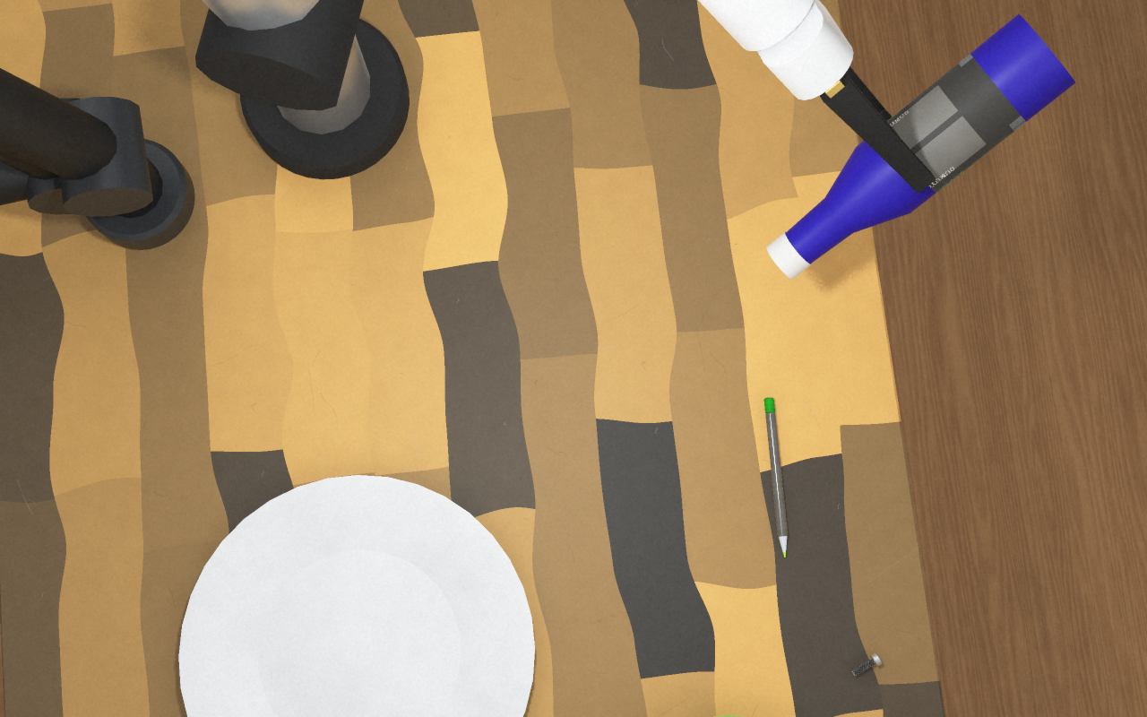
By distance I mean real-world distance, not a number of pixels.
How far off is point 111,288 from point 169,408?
107 millimetres

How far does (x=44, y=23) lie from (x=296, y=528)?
463 mm

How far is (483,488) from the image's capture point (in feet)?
3.852

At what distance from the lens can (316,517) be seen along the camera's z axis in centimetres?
115.8

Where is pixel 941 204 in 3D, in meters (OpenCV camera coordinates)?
(0.480, -0.200, 2.001)

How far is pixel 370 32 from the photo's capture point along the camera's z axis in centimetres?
120.3

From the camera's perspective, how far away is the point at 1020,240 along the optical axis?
199.3 cm

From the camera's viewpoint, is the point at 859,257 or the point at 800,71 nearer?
the point at 800,71

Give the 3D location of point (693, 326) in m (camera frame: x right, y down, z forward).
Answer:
(0.093, -0.025, 1.197)

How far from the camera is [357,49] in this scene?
112.3 cm

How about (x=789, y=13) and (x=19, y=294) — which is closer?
(x=789, y=13)

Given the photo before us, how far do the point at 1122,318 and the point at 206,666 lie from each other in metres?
1.318

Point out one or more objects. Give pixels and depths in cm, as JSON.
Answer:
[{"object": "bolt", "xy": [867, 664], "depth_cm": 114.5}]

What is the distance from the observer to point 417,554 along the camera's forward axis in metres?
1.158

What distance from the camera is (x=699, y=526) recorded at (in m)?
1.169

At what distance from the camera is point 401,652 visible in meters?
1.148

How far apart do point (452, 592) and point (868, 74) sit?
3.755 feet

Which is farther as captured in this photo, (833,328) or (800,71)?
(833,328)
